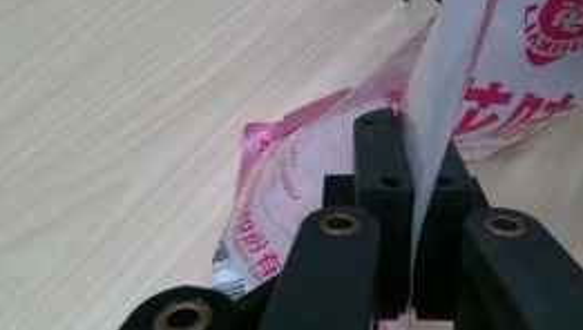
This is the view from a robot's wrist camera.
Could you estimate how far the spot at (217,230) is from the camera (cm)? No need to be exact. 22 cm, roughly.
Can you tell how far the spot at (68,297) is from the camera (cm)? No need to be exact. About 21 cm.
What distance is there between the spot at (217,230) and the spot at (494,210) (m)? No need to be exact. 0.16 m
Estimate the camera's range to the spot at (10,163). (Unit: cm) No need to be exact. 26 cm from the camera.
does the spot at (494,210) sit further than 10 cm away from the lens no
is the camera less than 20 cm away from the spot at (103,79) no
